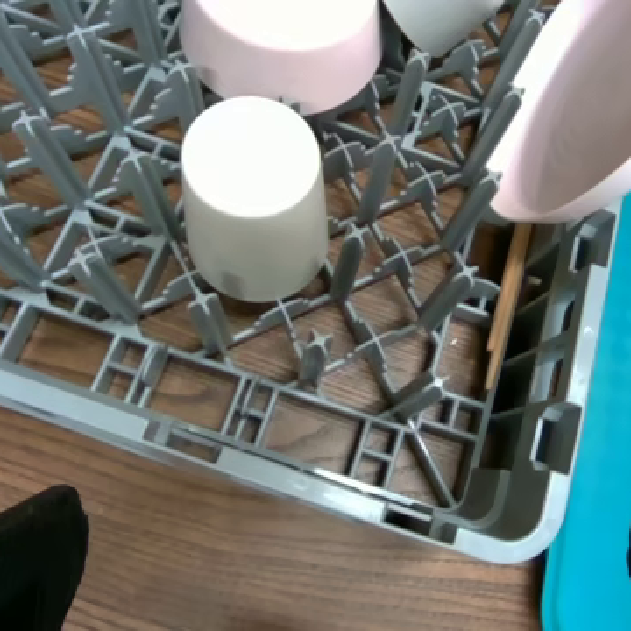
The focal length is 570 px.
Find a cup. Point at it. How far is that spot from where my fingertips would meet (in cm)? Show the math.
Where the fingertips would meet: at (356, 519), depth ≈ 9.5 cm
Cup: at (251, 193), depth ≈ 22.9 cm
Forward = object depth - fingertip depth = 22.9 - 9.5 = 13.4 cm
Right of the fingertips ≈ -4.3 cm
Down from the fingertips ≈ -8.4 cm
Total distance = √(forward² + right² + down²) = √(13.4² + (-4.3)² + (-8.4)²) = 16.4 cm
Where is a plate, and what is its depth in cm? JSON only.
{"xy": [623, 88], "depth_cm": 29.9}
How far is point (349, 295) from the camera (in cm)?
31.9
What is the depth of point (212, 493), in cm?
30.4
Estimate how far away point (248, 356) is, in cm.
32.5
